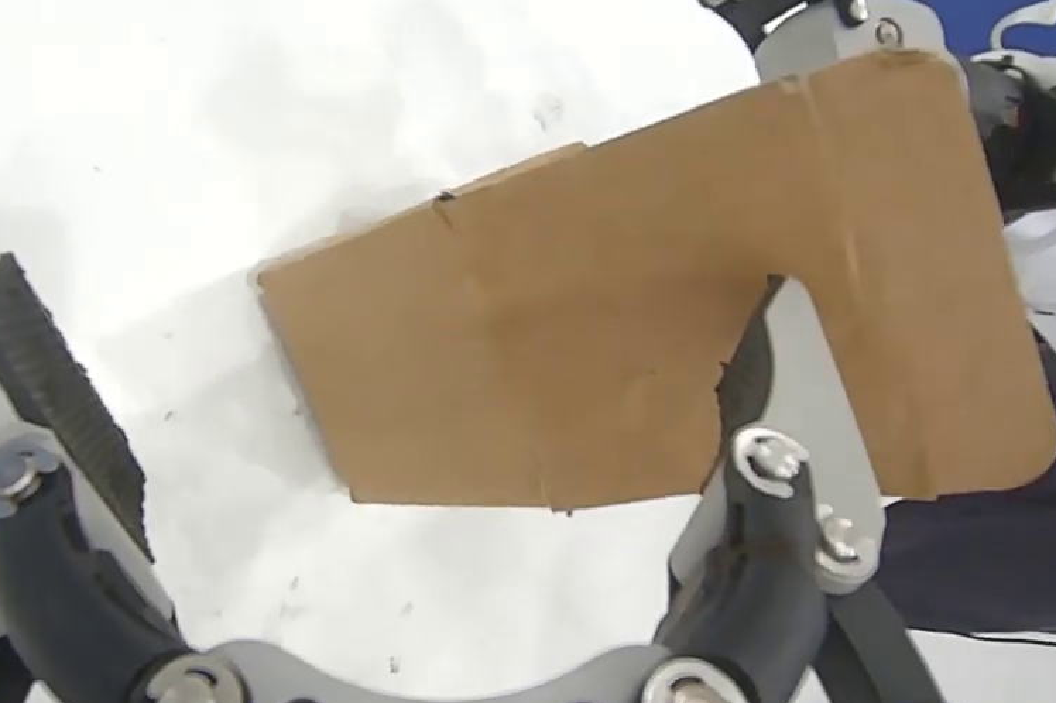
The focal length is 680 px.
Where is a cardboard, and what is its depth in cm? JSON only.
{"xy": [527, 339], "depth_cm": 15.7}
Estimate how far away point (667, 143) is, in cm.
12.9
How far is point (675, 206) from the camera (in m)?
0.130
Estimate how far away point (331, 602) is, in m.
0.218
